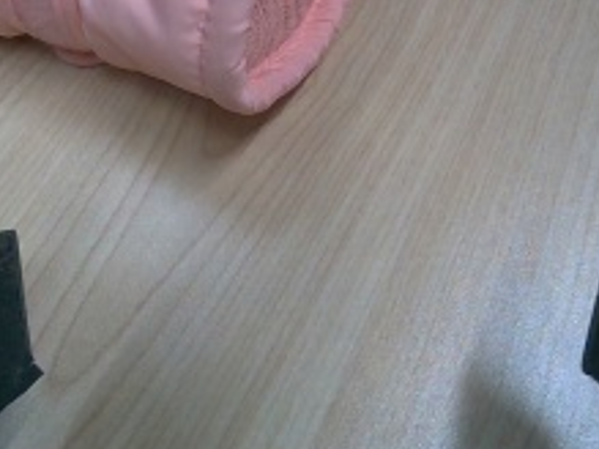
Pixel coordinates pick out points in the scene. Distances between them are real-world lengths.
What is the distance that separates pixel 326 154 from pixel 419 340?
0.047m

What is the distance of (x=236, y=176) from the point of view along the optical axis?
133 mm

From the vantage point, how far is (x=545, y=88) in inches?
5.90

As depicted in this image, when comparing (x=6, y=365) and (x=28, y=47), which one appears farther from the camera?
(x=28, y=47)

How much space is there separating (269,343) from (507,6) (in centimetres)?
11.4

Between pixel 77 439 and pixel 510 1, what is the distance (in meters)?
0.151

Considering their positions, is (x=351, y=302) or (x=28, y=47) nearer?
(x=351, y=302)

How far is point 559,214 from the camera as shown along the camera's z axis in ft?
0.431

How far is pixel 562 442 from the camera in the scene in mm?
107

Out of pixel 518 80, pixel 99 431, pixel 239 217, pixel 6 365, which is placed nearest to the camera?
pixel 6 365

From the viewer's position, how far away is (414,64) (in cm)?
15.2

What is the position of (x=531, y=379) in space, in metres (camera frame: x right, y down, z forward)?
(0.043, 0.029, 0.113)

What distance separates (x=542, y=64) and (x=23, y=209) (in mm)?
130

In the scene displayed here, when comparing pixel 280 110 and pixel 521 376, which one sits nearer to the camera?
pixel 521 376

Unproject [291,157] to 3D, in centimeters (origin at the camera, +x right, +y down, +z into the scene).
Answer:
(-0.2, -1.5, 13.6)

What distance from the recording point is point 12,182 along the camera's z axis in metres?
0.130

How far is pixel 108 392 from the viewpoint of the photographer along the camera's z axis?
0.351ft

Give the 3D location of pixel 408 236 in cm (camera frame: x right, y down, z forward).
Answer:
(2.3, 0.3, 12.7)

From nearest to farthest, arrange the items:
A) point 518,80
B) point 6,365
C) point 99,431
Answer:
1. point 6,365
2. point 99,431
3. point 518,80

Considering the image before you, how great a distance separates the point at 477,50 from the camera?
0.155 meters

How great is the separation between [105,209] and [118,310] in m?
0.025

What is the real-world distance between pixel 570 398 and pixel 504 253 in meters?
0.031

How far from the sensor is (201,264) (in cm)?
12.1
